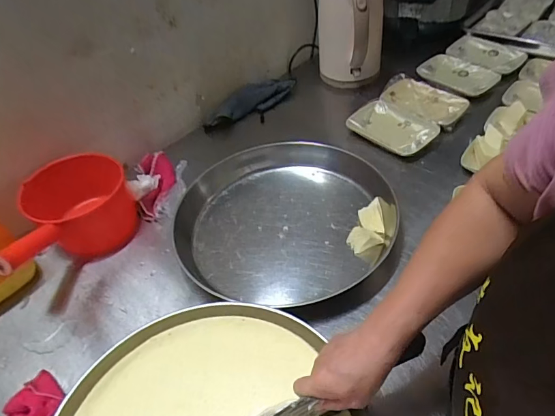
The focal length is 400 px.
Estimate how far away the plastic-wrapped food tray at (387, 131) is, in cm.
89.4
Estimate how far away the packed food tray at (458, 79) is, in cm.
102.9
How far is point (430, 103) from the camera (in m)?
0.943
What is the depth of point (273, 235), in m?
0.708
